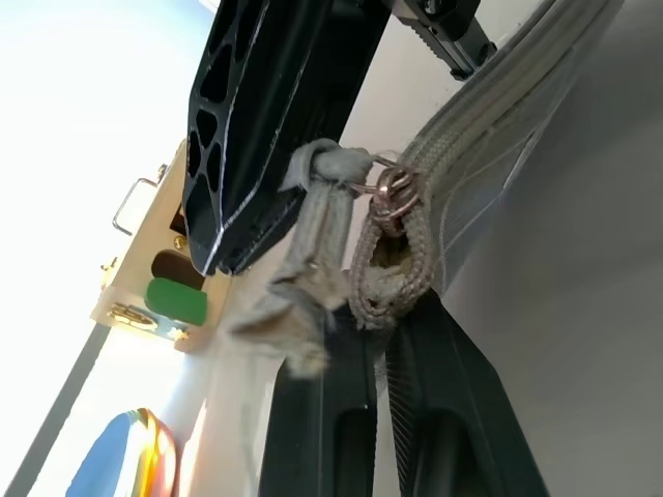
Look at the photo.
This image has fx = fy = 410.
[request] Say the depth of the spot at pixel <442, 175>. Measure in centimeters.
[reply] I'd estimate 8.0 centimeters.
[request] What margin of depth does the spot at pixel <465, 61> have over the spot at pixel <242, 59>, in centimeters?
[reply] Around 5.9 centimeters deeper.
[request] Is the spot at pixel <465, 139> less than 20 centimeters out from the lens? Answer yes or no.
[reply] Yes.
